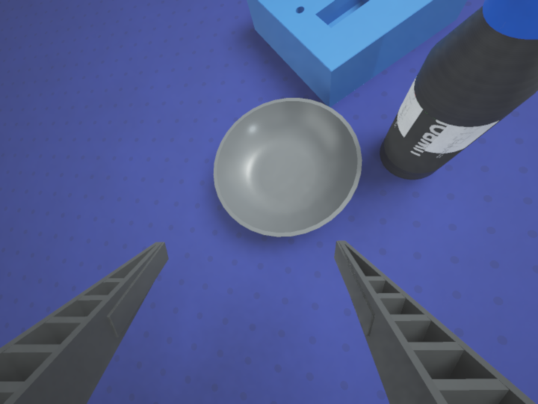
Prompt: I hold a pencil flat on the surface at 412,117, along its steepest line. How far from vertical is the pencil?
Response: 0 degrees

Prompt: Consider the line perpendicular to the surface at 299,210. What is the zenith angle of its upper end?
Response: 31 degrees

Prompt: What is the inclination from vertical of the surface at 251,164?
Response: 63 degrees

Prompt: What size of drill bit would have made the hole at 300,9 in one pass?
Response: 0.8cm

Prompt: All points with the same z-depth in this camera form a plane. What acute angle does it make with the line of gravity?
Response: 71 degrees

